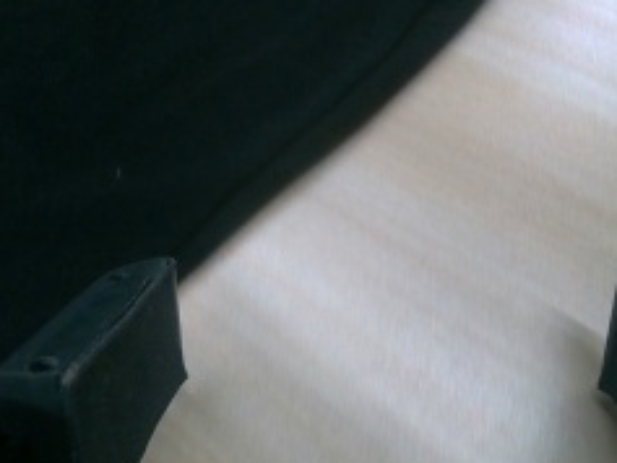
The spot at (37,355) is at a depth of 6.8 centimetres.
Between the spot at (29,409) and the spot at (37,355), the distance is 0.7 centimetres.
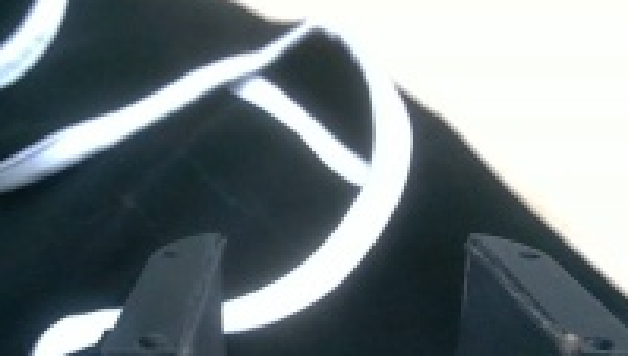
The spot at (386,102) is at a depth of 22.0 centimetres.
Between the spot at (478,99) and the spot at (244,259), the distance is 9.6 centimetres.
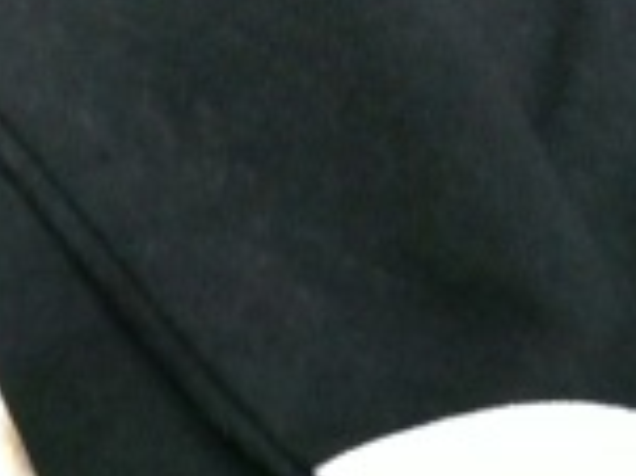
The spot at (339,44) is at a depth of 17.6 centimetres.
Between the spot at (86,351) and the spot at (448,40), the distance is 8.9 centimetres.
